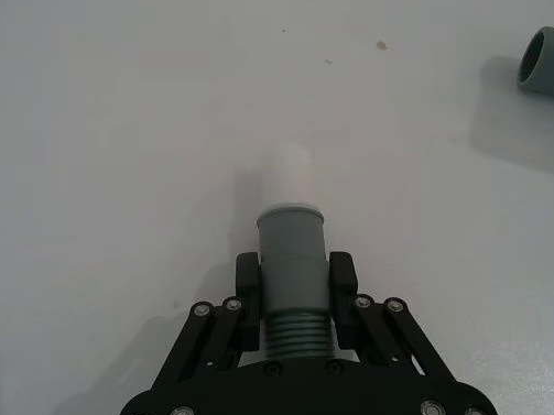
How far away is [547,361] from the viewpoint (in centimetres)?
15.8

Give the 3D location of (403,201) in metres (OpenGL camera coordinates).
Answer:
(0.053, 0.002, -0.182)

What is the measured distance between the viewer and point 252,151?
0.652ft

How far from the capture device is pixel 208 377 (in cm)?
10.4

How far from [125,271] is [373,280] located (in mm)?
98

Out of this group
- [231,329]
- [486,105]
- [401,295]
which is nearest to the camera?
[231,329]

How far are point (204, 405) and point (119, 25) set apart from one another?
0.211 m

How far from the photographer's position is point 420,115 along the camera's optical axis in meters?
0.204

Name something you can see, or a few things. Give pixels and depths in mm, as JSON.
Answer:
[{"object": "white stub", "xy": [290, 177], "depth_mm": 162}]

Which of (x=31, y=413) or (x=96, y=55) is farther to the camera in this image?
(x=96, y=55)

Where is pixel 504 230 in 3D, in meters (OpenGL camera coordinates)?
(0.096, -0.010, -0.181)

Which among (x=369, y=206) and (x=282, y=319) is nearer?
(x=282, y=319)

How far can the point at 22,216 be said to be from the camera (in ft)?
0.588

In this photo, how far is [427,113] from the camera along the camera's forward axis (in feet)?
0.673

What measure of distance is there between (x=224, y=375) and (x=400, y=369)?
0.154 ft

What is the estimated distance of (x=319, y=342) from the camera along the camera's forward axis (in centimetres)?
13.6

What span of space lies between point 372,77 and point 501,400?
0.150 meters

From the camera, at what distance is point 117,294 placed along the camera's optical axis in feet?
0.552
